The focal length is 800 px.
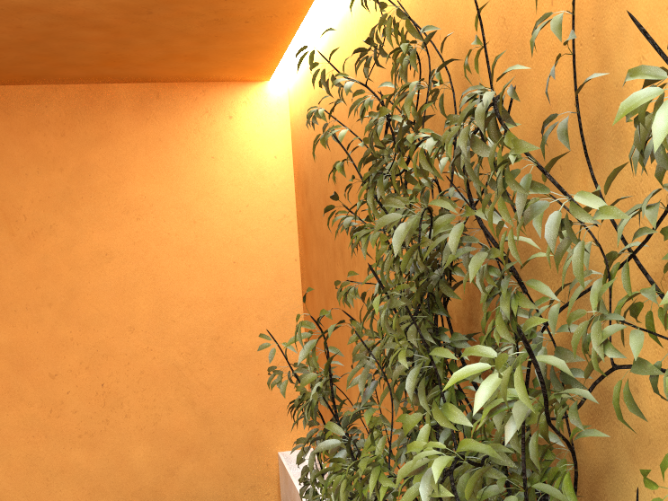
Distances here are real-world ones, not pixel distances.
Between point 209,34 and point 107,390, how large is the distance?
249 centimetres

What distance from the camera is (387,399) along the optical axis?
11.4 ft

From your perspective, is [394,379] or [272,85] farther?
[272,85]

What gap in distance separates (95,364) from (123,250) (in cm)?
78

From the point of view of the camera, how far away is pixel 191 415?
5.48 metres

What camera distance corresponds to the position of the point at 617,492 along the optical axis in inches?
63.9

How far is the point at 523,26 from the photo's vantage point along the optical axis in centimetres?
193

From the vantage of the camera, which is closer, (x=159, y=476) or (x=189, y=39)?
(x=189, y=39)

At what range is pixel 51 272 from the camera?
17.4 feet

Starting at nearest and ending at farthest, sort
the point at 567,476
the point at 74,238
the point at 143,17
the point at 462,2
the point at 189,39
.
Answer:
the point at 567,476, the point at 462,2, the point at 143,17, the point at 189,39, the point at 74,238

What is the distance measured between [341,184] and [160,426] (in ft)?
7.80

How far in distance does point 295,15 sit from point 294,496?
2.80m

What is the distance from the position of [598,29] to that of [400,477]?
968 mm

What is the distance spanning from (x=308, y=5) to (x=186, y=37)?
2.62 ft

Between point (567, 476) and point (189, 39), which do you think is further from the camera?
point (189, 39)

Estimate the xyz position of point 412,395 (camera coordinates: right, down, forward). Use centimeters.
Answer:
(14, 27, 145)

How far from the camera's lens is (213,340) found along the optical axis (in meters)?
5.51

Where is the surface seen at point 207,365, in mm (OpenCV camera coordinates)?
(-874, 798, 5503)

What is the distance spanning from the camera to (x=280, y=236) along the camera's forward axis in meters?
5.60

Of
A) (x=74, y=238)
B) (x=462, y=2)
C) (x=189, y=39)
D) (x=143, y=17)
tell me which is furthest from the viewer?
(x=74, y=238)

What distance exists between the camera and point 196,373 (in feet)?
18.0

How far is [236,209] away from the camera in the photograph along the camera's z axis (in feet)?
18.2

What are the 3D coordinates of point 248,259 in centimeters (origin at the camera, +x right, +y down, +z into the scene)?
(-59, 6, 556)
